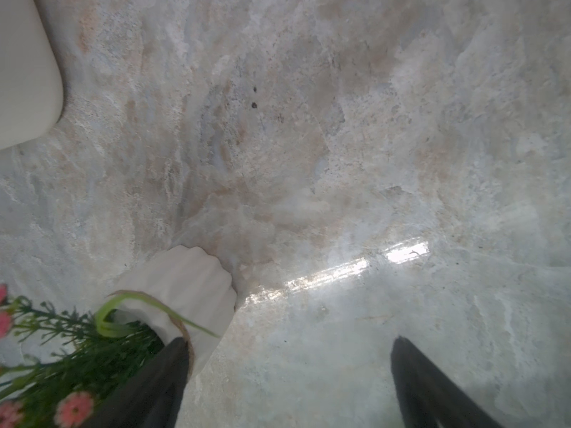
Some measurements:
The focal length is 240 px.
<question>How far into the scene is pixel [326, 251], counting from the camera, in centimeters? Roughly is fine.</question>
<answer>22 cm</answer>
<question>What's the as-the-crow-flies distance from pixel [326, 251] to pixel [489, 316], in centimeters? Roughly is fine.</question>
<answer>15 cm</answer>
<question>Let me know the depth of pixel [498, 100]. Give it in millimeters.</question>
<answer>156 mm</answer>
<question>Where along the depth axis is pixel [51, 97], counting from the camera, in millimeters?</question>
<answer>214 mm</answer>
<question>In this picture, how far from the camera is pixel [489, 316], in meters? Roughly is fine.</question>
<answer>0.20 m</answer>
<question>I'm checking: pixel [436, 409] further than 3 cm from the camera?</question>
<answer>Yep</answer>
